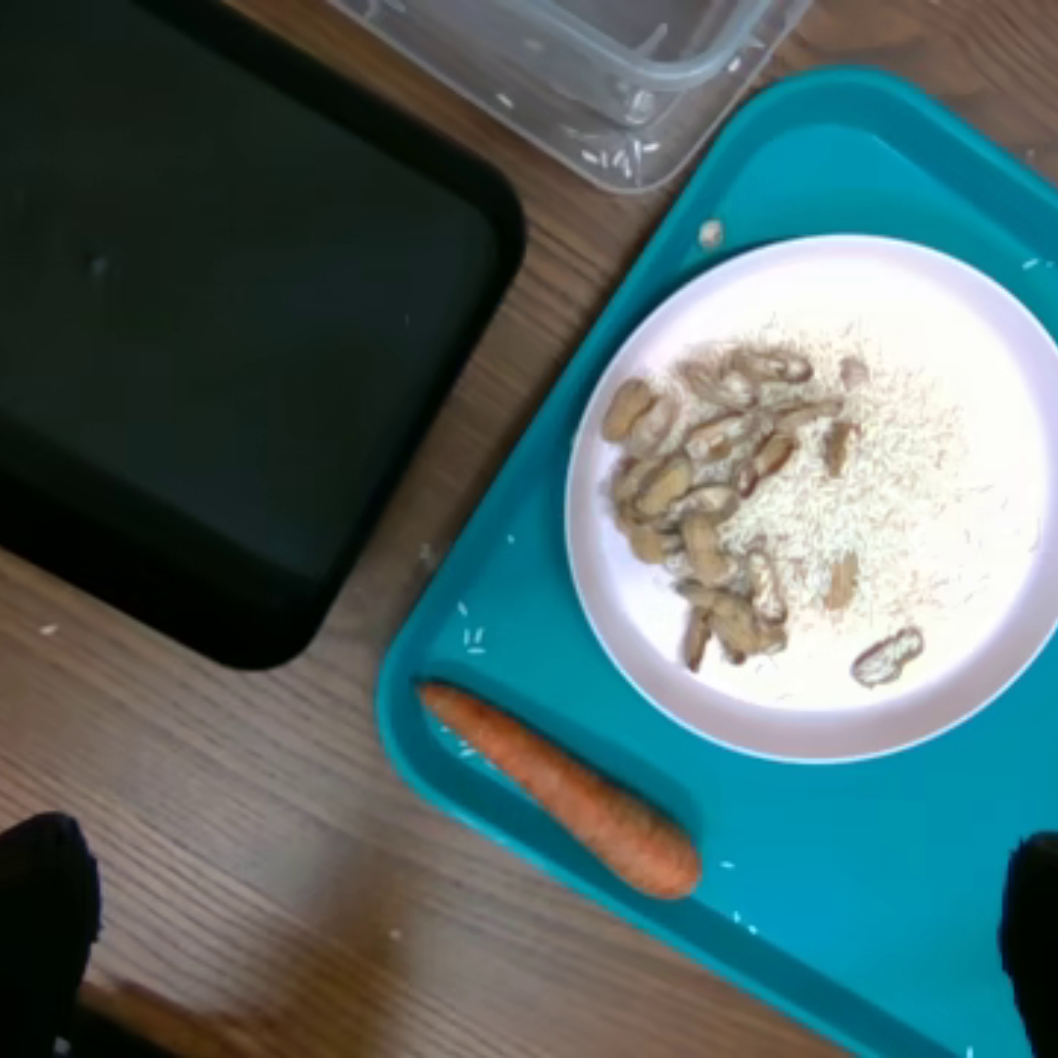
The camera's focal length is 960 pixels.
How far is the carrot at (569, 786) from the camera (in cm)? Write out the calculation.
Real size ~ 11.9 cm
Edge pixels: (448, 685), (692, 888)
Size in the image = sqrt((692 - 448)**2 + (888 - 685)**2) = 317 px
Depth = focal length * real size / size in the image = 960 * 11.9 / 317 = 36.0 cm
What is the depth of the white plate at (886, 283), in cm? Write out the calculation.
Real size ~ 18.9 cm
Edge pixels: (830, 236), (830, 759)
Size in the image = 759 - 236 = 523 px
Depth = focal length * real size / size in the image = 960 * 18.9 / 523 = 34.7 cm
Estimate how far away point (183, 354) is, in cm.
34.0
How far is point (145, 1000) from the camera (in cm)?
38.9
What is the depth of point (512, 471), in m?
0.339
